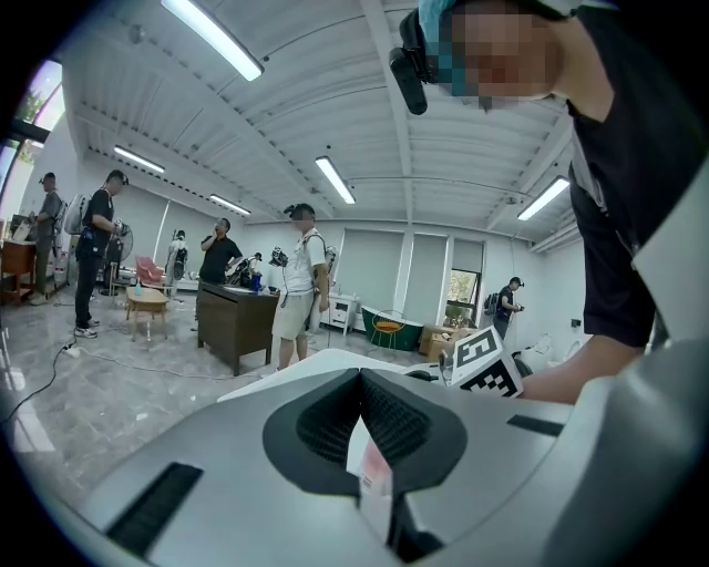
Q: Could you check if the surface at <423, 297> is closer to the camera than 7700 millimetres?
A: Yes.
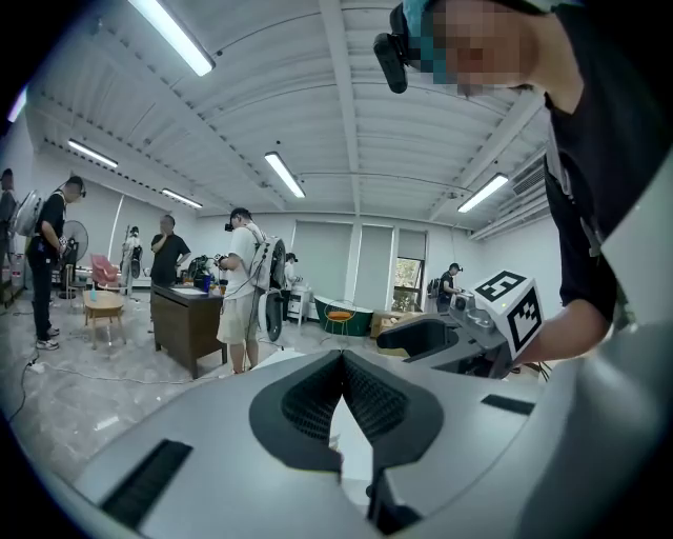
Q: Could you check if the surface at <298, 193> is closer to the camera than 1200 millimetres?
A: No.
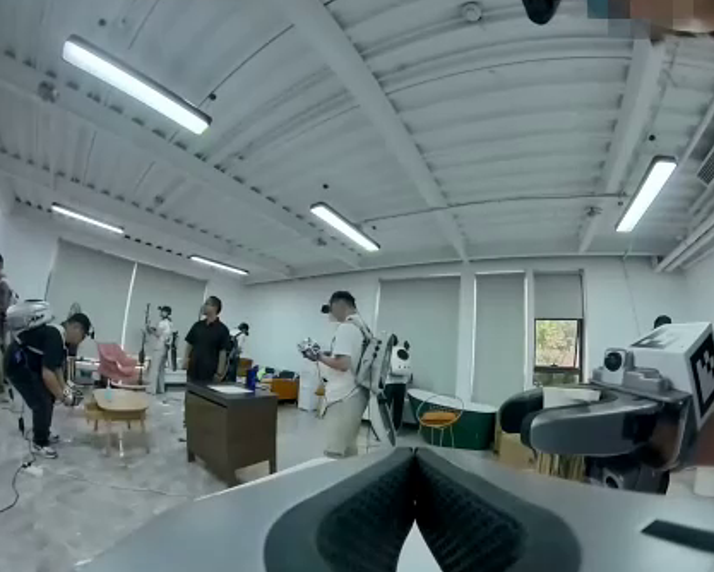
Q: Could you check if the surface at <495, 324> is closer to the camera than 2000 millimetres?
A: No.
